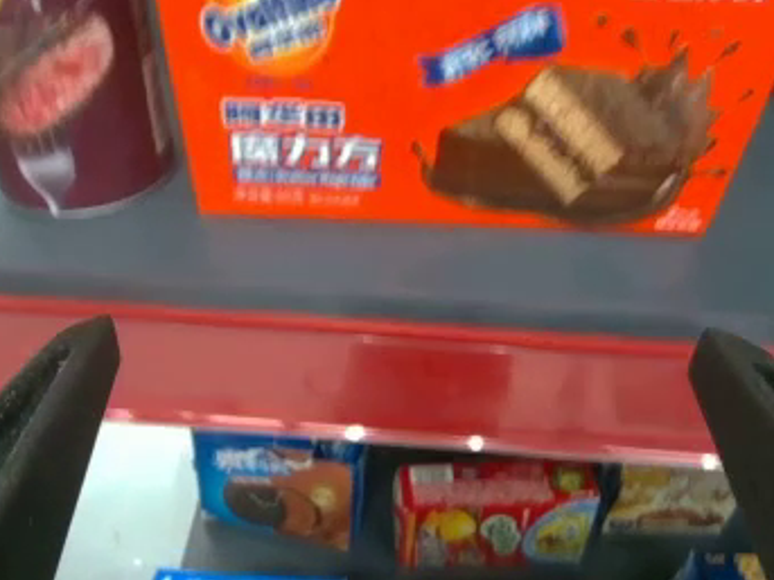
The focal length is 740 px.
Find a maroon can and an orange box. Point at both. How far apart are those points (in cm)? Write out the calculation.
Maroon can: pixel (41, 34), depth ≈ 21.3 cm
Orange box: pixel (493, 100), depth ≈ 21.3 cm
Difference in the image plane ≈ 13.2 cm
Depth difference = 21.3 − 21.3 = 0.0 cm
Distance = √(difference in the image plane² + depth difference²) = √(13.2² + 0.0²) = 13.2 cm
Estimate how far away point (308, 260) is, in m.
0.238
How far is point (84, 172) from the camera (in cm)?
24.5
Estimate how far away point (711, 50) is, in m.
0.195
